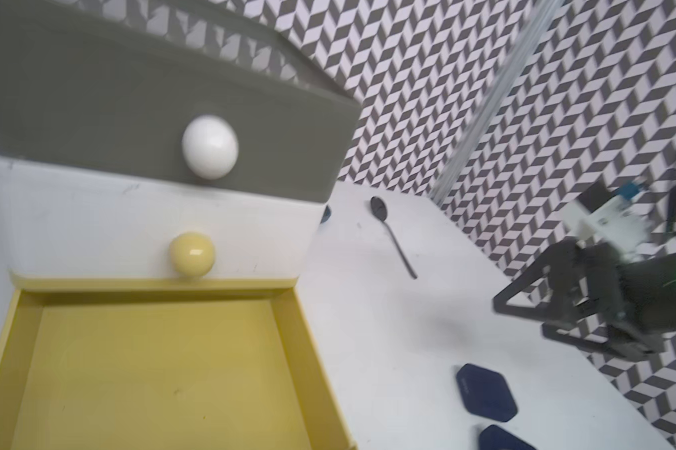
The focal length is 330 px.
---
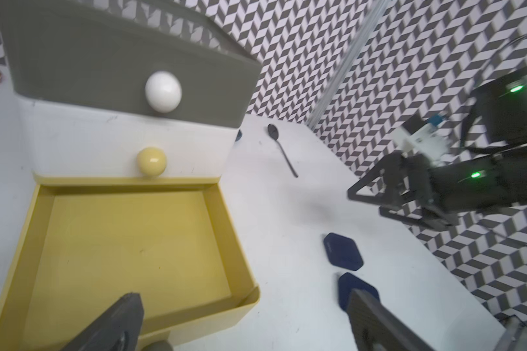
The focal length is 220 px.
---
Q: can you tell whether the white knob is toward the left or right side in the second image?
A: left
